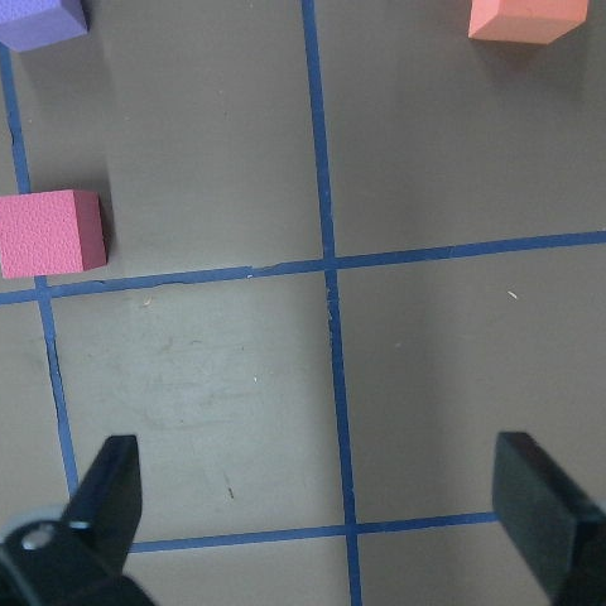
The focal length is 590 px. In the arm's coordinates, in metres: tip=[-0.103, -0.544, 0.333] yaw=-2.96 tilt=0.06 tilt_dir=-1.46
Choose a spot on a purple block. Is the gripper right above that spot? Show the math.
Purple block: at (24, 24)
Going straight down, the gripper lands at: (296, 290)
Gap right in the image ≈ -0.187 m
Gap up in the image ≈ 0.198 m
Image right, in the arm's axes = (cos(yaw), sin(yaw)) = (cos(-2.96), sin(-2.96)) = (-0.984, -0.181)
Image up, in the arm's axes = (-sin(yaw), cos(yaw)) = (0.181, -0.984)
Move = gap right · image right + gap up · image up = -0.187 · (-0.984, -0.181) + 0.198 · (0.181, -0.984) = (0.220, -0.161) m
Target = tip + move = (-0.103, -0.544) + (0.220, -0.161) = (0.117, -0.705) m
Distance to move = √(0.220² + (-0.161)²) = 0.273 m
Lined up (within 0.02 m)? 0.273 ≥ 0.02, so no
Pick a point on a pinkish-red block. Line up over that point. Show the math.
Pinkish-red block: at (49, 230)
Going straight down, the gripper lands at: (296, 290)
Gap right in the image ≈ -0.176 m
Gap up in the image ≈ 0.055 m
Image right, in the arm's axes = (cos(yaw), sin(yaw)) = (cos(-2.96), sin(-2.96)) = (-0.984, -0.181)
Image up, in the arm's axes = (-sin(yaw), cos(yaw)) = (0.181, -0.984)
Move = gap right · image right + gap up · image up = -0.176 · (-0.984, -0.181) + 0.055 · (0.181, -0.984) = (0.183, -0.022) m
Target = tip + move = (-0.103, -0.544) + (0.183, -0.022) = (0.080, -0.566) m
Distance to move = √(0.183² + (-0.022)²) = 0.184 m
Lined up before moving (within 0.02 m)? 0.184 ≥ 0.02, so no
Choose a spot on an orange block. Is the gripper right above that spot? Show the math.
Orange block: at (537, 22)
Going straight down, the gripper lands at: (296, 290)
Gap right in the image ≈ 0.168 m
Gap up in the image ≈ 0.190 m
Image right, in the arm's axes = (cos(yaw), sin(yaw)) = (cos(-2.96), sin(-2.96)) = (-0.984, -0.181)
Image up, in the arm's axes = (-sin(yaw), cos(yaw)) = (0.181, -0.984)
Move = gap right · image right + gap up · image up = 0.168 · (-0.984, -0.181) + 0.190 · (0.181, -0.984) = (-0.131, -0.217) m
Target = tip + move = (-0.103, -0.544) + (-0.131, -0.217) = (-0.234, -0.761) m
Distance to move = √((-0.131)² + (-0.217)²) = 0.253 m
Lined up (within 0.02 m)? 0.253 ≥ 0.02, so no
